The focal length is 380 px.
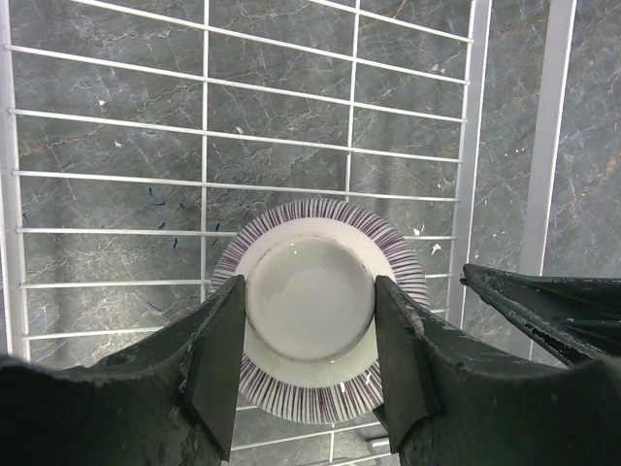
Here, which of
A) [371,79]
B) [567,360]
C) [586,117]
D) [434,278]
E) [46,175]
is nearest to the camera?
[567,360]

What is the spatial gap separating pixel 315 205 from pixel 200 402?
106 mm

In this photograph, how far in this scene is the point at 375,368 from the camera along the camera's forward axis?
0.150 m

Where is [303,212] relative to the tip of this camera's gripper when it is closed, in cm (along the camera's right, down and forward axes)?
(-0.3, -2.8, 1.6)

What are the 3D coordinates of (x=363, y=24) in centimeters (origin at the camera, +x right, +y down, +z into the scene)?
(3.3, -14.7, 26.6)

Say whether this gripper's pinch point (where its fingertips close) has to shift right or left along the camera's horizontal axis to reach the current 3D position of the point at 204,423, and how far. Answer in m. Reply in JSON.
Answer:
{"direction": "left", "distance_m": 0.021}

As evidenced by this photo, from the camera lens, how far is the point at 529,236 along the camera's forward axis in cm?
21.4

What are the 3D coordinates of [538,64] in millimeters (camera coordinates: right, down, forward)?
(196, -148, 331)

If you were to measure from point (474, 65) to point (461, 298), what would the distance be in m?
0.156

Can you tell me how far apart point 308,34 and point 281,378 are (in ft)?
0.712

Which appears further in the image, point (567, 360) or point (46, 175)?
point (46, 175)

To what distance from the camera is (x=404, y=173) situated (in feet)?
0.967

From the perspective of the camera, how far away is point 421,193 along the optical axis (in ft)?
0.997

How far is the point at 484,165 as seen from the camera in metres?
0.324

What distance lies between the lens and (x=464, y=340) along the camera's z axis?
0.275 feet

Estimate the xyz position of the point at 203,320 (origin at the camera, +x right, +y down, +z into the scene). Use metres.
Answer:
(-0.029, 0.023, 0.098)

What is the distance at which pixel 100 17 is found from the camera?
209mm

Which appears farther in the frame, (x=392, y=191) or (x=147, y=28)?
(x=392, y=191)

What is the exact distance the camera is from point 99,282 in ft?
0.745

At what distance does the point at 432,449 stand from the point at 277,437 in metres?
0.246

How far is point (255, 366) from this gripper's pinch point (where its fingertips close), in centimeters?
4.1

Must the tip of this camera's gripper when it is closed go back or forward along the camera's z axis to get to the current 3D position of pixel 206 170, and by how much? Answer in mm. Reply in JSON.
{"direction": "forward", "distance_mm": 92}

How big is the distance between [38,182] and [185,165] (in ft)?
0.261

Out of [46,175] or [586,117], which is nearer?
[46,175]

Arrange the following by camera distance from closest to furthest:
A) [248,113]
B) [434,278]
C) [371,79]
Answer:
[248,113], [371,79], [434,278]

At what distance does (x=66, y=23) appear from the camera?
20.4cm

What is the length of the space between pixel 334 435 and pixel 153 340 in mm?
262
